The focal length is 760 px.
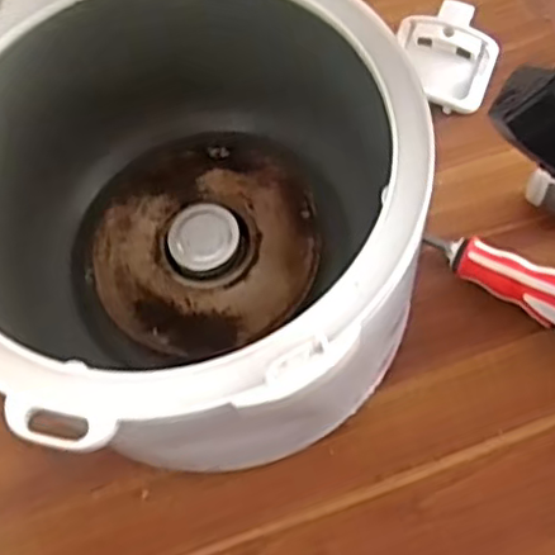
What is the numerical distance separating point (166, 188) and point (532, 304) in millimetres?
211

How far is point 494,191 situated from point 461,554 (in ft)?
0.69

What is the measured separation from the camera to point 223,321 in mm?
378

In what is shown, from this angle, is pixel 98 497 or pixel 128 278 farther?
pixel 98 497

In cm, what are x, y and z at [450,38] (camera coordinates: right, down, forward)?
(11.9, -16.6, 50.2)

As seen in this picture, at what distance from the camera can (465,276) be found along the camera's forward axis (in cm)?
43.7

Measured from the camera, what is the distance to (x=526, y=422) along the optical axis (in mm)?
420

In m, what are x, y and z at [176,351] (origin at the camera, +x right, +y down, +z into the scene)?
(-0.046, 0.033, 0.377)

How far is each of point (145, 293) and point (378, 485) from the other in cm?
15.9

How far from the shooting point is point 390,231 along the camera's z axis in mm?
283

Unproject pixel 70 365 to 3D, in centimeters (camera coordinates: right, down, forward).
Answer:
(-6.9, 2.9, 28.0)

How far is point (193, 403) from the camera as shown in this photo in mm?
268

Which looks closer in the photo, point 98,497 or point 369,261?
point 369,261

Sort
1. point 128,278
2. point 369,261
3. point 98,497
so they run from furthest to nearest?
point 98,497 > point 128,278 > point 369,261

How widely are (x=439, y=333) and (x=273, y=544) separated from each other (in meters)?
0.14

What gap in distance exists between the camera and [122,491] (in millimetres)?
434

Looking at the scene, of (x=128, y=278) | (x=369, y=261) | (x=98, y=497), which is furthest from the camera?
(x=98, y=497)

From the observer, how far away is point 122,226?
1.319 feet

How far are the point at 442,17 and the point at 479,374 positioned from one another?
250 mm

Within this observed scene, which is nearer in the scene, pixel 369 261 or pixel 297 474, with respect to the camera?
pixel 369 261

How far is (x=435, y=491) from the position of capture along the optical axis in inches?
16.32

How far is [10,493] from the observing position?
43.8 cm

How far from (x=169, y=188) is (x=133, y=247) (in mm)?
36
